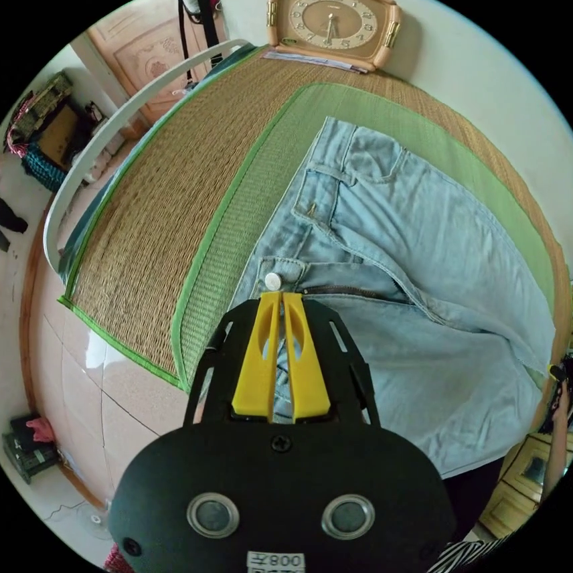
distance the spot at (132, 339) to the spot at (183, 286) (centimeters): 13.3
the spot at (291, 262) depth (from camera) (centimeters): 24.3
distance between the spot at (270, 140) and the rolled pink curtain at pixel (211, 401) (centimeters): Not in this picture.
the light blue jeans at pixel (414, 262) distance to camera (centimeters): 25.5
